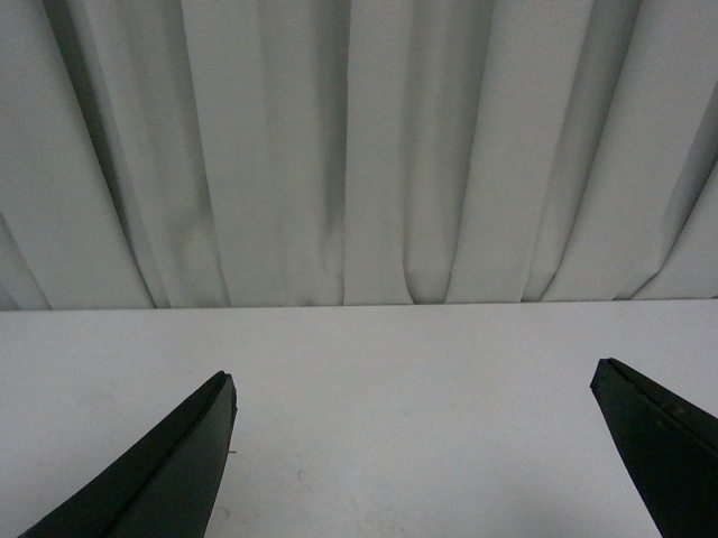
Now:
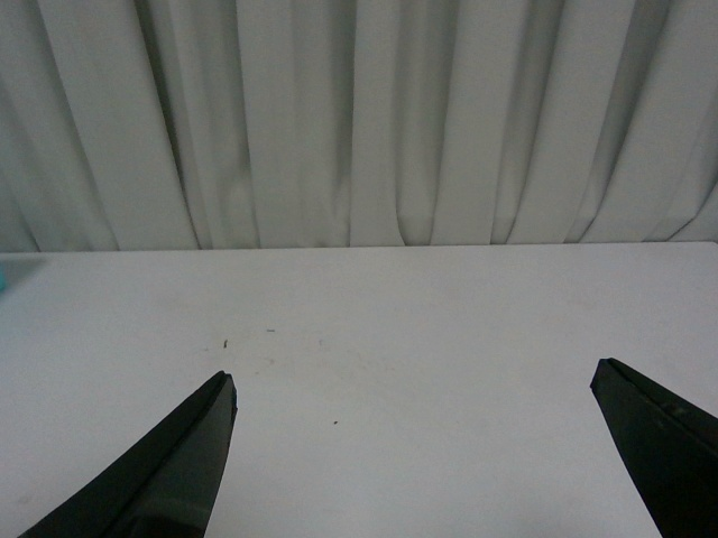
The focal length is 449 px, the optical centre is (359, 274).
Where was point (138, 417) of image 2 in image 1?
[135, 417]
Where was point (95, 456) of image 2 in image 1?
[92, 457]
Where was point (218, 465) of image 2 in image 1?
on the gripper
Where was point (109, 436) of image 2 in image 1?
[106, 436]
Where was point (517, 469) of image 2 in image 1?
[514, 468]
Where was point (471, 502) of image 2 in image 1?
[468, 502]
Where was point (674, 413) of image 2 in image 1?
on the gripper
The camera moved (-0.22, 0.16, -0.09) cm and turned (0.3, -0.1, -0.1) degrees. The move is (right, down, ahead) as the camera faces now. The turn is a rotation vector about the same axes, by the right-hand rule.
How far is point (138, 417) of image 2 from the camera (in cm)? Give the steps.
Same point in image 1: (135, 417)
Lens distortion: small
Corrected for the turn = (135, 417) rotated by (-0.3, 0.1, 0.1) degrees = (135, 419)
Shift in x = 135 − 138 = -3 px, too small to triangulate
Estimated depth ≈ 42.6 cm
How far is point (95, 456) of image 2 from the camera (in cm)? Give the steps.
Same point in image 1: (92, 457)
Lens distortion: small
Corrected for the turn = (92, 457) rotated by (-0.3, 0.1, 0.1) degrees = (92, 459)
Shift in x = 92 − 95 = -3 px, too small to triangulate
Estimated depth ≈ 38.9 cm
